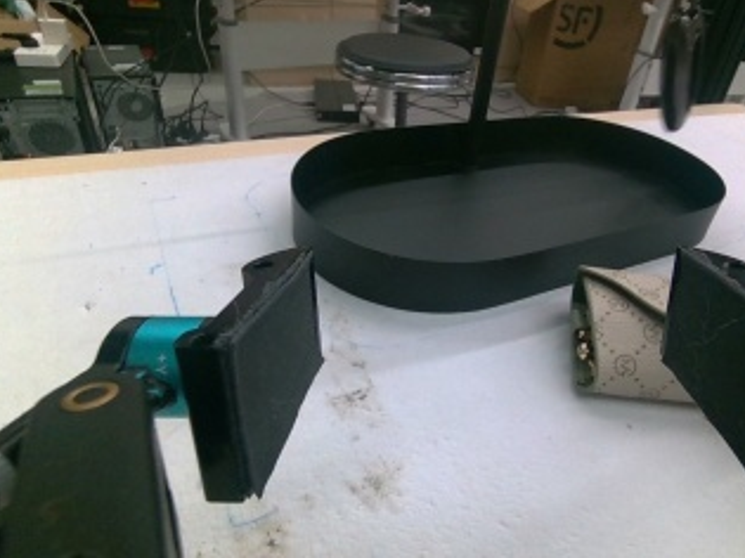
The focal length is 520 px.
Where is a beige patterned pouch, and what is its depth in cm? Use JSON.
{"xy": [618, 299], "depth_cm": 23.1}
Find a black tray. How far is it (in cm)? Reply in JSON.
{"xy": [445, 230], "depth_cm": 31.4}
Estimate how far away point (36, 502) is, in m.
0.048
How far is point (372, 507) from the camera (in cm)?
16.7
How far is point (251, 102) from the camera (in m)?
2.182
